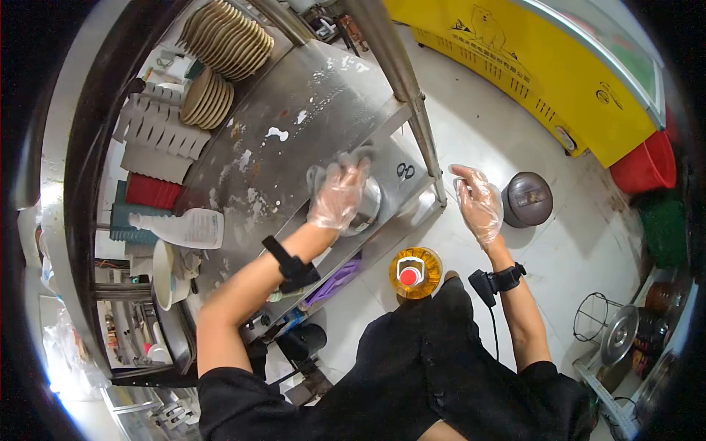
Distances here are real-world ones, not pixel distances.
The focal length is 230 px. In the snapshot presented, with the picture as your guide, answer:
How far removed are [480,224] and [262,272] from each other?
0.344 m

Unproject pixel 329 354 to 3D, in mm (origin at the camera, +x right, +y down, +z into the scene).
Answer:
(-206, 890, 1403)

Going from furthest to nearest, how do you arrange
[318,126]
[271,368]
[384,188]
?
[271,368] → [384,188] → [318,126]

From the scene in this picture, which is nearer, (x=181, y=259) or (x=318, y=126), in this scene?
(x=318, y=126)

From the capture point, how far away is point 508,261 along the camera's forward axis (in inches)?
12.20

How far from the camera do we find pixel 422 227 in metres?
1.252

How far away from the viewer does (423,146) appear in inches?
21.01

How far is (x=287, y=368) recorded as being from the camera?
1290 mm

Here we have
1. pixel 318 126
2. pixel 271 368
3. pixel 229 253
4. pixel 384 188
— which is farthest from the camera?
pixel 271 368

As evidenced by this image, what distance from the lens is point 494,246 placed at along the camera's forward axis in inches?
12.63

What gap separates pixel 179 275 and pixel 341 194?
568 millimetres

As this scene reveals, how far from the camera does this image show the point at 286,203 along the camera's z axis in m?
0.431

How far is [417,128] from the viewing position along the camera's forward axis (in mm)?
456

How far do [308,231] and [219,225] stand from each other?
12.76 inches

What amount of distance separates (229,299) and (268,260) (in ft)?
0.265

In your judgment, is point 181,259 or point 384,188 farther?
point 384,188

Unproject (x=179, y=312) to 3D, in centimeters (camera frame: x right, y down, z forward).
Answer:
(-67.3, 32.0, 60.1)

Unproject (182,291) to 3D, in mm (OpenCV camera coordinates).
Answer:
(-563, 203, 537)

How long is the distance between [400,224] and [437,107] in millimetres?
814

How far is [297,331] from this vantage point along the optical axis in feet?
4.514

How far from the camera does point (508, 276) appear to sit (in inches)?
12.29

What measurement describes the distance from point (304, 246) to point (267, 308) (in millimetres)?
816
